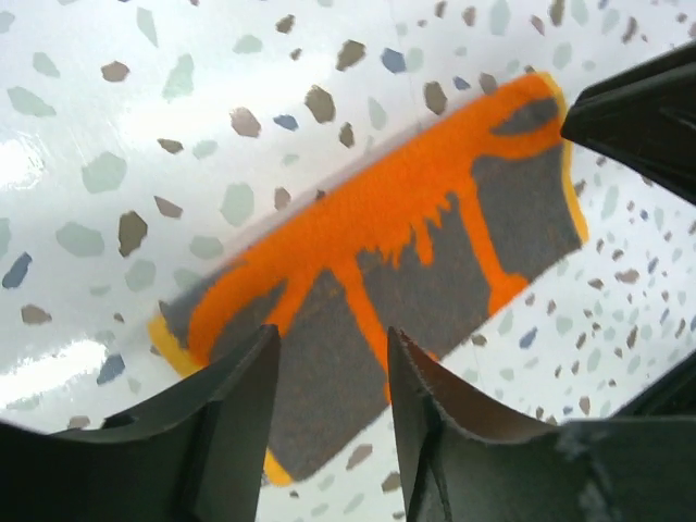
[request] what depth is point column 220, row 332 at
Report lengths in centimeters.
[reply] The depth is 20.3 cm.
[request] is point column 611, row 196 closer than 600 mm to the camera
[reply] yes
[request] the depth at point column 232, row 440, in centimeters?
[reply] Its depth is about 8.5 cm.
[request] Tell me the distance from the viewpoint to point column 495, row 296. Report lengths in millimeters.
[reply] I'd estimate 274 mm.
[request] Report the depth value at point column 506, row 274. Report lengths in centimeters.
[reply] Around 27.3 cm.
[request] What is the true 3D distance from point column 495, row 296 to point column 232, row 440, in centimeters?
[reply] Roughly 22.2 cm.
